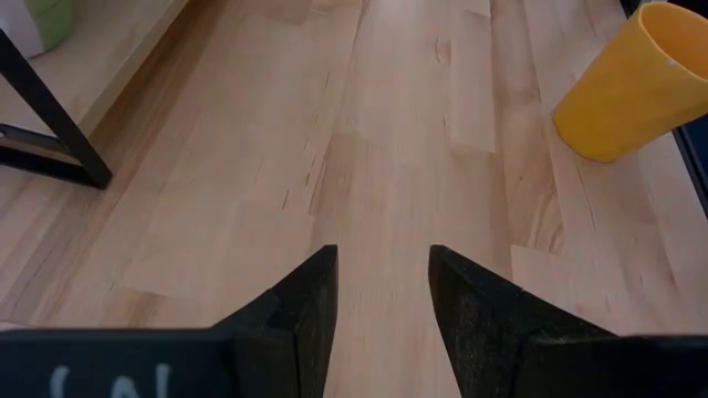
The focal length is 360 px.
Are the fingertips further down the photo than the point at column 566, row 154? Yes.
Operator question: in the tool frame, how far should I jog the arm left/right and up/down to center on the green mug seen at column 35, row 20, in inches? Go 6.6 in left and 3.2 in up.
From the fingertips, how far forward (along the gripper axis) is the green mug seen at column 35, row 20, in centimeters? Approx. 9.8 cm.
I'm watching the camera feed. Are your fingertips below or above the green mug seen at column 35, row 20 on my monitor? In the image, the fingertips are below the green mug seen at column 35, row 20.
